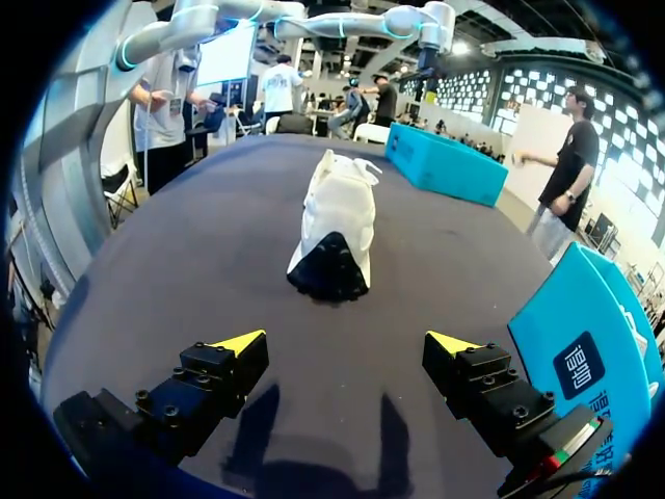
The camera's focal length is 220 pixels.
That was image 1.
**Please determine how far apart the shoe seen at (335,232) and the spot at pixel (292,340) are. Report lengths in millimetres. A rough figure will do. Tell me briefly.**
Roughly 102 mm.

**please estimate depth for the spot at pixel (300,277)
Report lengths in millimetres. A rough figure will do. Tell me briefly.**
Somewhere near 219 mm.

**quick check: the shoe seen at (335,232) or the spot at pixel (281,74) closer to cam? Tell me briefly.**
Closer: the shoe seen at (335,232)

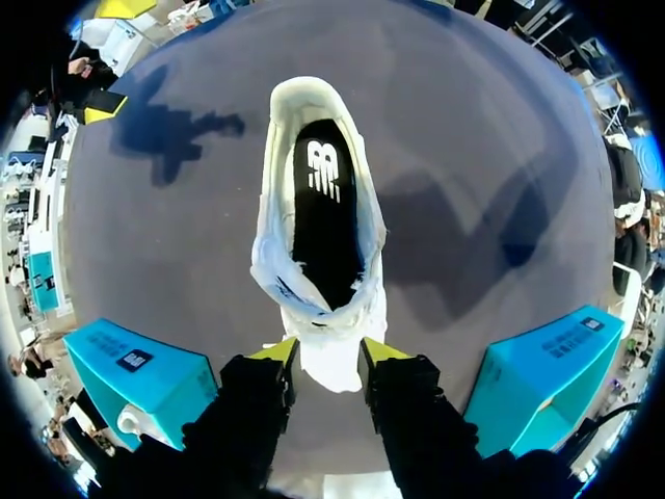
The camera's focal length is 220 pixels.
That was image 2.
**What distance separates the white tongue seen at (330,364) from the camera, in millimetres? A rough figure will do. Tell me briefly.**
Roughly 191 mm from the viewpoint.

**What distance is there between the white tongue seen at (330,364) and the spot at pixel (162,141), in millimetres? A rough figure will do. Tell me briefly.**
382 mm

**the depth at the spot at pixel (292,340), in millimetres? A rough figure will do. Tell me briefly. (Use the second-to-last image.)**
It's about 180 mm away.

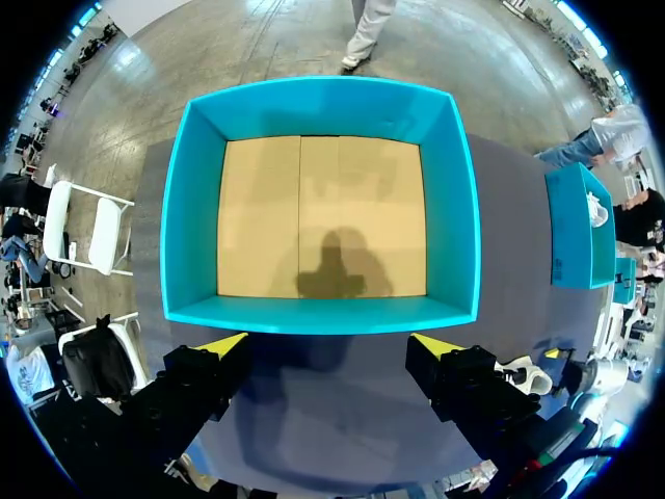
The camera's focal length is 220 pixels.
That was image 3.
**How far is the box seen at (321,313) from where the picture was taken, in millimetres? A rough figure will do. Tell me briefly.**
The depth is 257 mm.

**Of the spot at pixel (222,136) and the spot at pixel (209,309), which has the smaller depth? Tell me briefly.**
The spot at pixel (209,309) is nearer the lens.

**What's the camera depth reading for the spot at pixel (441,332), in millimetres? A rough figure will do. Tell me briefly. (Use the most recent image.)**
Depth: 346 mm.

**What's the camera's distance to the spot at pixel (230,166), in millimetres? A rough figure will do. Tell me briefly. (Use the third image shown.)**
Close to 339 mm.

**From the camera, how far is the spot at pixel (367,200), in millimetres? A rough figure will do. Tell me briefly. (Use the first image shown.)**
Roughly 176 mm from the viewpoint.

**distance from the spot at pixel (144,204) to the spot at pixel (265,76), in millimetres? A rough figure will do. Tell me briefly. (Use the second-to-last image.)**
Approximately 257 mm.

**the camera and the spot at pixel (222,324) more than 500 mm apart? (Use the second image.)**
no

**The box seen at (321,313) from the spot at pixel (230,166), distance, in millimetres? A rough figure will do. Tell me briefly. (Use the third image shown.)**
Around 293 mm.

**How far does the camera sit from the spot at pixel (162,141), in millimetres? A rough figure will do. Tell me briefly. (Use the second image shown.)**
Roughly 229 mm.

